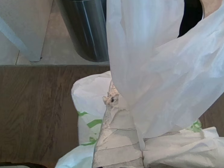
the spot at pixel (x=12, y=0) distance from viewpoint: 25.3 inches
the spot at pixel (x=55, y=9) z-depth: 36.6 inches
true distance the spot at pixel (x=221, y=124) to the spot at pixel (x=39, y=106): 25.9 inches
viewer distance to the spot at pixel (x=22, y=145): 27.4 inches
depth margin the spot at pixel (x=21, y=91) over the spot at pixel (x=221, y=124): 4.9 inches
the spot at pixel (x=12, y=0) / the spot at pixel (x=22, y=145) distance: 19.4 inches
